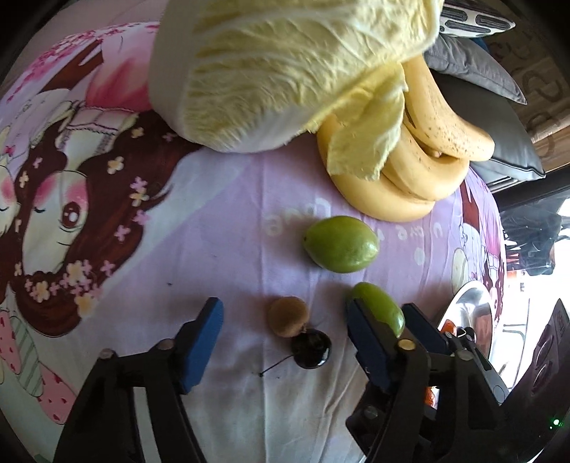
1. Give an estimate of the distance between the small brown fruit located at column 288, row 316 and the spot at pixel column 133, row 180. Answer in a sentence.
The distance separating the small brown fruit located at column 288, row 316 and the spot at pixel column 133, row 180 is roughly 13.3 cm.
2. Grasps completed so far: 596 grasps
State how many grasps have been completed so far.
So far, 596 grasps have been completed.
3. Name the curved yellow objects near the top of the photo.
Bananas
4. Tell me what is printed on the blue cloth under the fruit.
The cloth is purple, with cartoon girls
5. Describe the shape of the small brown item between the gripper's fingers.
Round, like a ball
